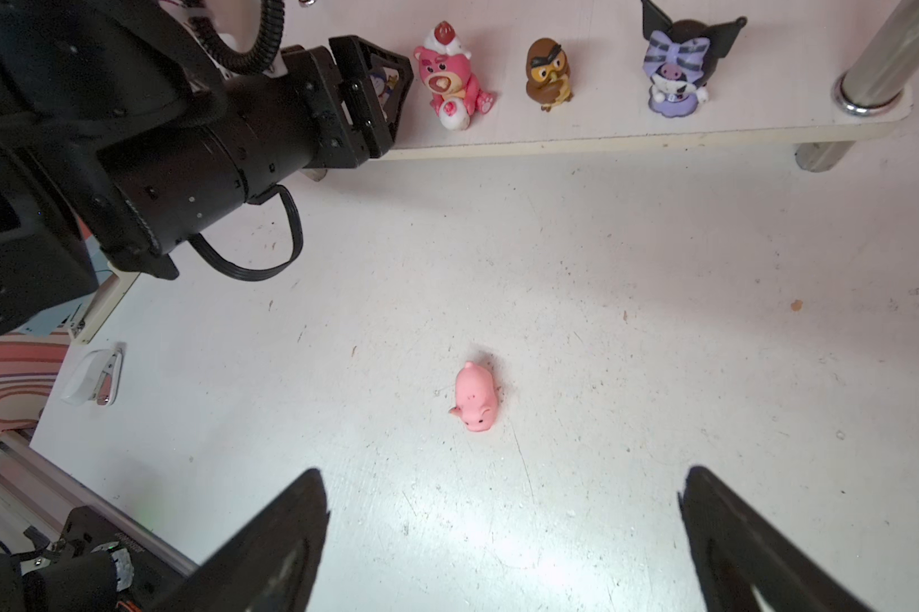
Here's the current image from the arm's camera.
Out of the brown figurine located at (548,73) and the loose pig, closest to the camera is the brown figurine.
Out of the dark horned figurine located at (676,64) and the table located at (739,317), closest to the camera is the dark horned figurine.
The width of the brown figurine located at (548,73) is 30 mm.
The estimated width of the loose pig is 33 mm.
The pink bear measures 34 mm across.
